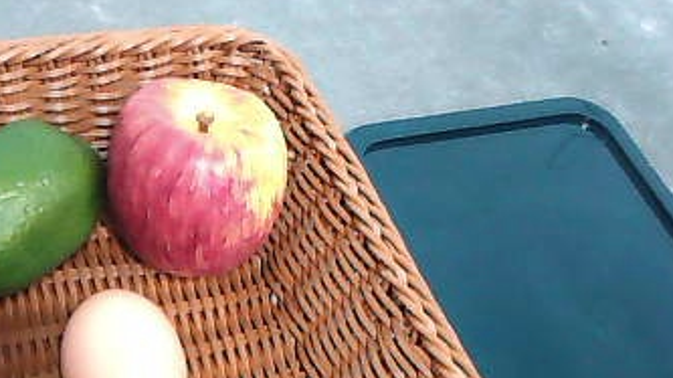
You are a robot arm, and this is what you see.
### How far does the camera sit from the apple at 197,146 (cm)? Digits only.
33.3

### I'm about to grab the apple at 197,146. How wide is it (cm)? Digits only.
6.8

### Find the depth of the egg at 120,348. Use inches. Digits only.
12.3

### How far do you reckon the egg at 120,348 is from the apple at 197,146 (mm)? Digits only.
80

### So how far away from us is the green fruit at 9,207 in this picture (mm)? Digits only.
329

